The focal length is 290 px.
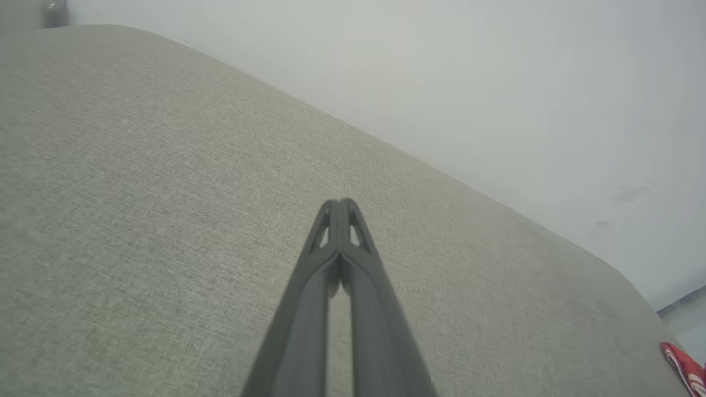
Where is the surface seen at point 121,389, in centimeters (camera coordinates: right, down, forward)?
(-11.4, 9.4, 14.0)

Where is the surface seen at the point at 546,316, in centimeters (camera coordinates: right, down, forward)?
(21.6, 13.2, 32.0)

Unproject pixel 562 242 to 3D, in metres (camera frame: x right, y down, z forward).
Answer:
(0.379, 0.079, 0.517)

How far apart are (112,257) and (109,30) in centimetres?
37.6

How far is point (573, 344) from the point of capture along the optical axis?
0.31m

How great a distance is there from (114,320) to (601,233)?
3.375 feet

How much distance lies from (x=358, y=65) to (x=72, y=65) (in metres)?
0.46

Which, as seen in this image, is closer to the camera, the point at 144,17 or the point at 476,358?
the point at 476,358

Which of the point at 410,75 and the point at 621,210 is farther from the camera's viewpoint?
the point at 621,210

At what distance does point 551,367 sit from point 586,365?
6.3 cm

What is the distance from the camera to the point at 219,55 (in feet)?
2.01

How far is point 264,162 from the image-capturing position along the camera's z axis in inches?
11.38

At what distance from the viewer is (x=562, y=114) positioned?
61.2cm

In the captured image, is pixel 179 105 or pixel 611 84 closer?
pixel 179 105

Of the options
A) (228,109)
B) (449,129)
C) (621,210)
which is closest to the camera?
(228,109)

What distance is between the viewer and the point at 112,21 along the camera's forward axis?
0.59 metres

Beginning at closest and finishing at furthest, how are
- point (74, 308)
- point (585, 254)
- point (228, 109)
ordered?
1. point (74, 308)
2. point (228, 109)
3. point (585, 254)

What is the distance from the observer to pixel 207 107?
0.32 meters

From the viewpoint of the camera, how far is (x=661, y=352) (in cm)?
40.6

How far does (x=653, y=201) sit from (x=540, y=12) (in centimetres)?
58.6

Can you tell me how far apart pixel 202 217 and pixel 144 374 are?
0.336ft

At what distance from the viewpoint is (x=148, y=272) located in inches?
6.91

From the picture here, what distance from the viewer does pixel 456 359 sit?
0.23 meters
